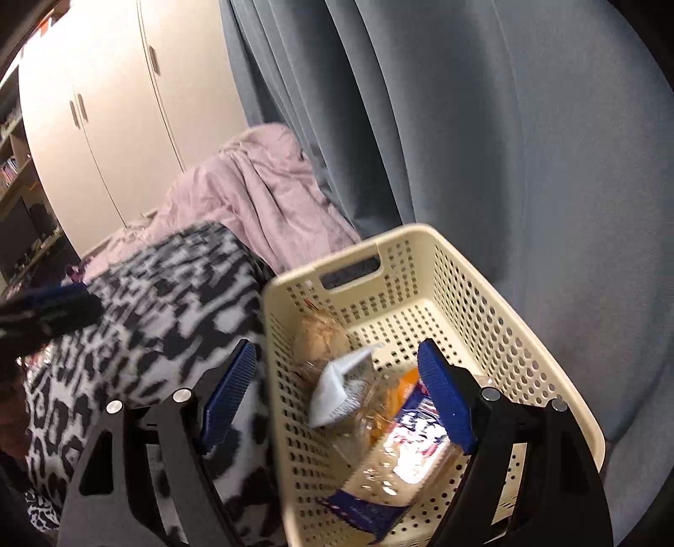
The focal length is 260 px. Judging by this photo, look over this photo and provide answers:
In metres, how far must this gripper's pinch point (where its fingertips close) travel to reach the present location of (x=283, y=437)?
0.083

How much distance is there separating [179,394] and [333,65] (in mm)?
349

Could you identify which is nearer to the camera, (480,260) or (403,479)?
(403,479)

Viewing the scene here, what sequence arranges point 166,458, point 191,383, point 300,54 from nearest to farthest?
1. point 166,458
2. point 191,383
3. point 300,54

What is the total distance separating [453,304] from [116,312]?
0.379 metres

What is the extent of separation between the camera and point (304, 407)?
19.6 cm

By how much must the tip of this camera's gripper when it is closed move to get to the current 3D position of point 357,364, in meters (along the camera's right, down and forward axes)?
(0.018, 0.036, 0.075)

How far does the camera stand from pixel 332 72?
248 mm

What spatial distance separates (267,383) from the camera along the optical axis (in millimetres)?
153

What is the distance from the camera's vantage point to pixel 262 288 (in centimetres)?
23.9

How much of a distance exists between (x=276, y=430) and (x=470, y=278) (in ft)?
0.631

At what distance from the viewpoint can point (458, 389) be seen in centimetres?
7.5

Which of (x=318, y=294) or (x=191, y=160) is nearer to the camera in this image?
(x=318, y=294)

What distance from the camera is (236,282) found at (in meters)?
0.215

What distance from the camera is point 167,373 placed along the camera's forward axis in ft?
0.491

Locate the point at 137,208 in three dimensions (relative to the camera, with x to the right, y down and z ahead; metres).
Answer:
(-1.040, -0.357, 1.046)

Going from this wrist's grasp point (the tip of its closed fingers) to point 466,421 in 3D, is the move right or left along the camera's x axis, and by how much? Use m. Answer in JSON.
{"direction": "right", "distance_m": 0.039}

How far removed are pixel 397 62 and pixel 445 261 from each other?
19.8 centimetres

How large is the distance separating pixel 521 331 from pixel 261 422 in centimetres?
18.0

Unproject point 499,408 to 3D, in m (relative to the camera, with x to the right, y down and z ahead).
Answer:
(0.052, 0.042, 0.061)

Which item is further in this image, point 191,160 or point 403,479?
point 191,160

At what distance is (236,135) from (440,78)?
1174 millimetres

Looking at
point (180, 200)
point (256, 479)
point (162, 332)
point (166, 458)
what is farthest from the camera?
point (180, 200)

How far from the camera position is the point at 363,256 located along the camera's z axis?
0.897ft

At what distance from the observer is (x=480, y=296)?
0.192 m

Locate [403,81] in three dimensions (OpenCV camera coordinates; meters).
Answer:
(0.062, -0.174, 0.177)

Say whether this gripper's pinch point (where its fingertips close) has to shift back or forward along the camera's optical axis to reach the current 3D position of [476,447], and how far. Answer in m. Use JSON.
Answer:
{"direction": "back", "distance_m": 0.077}
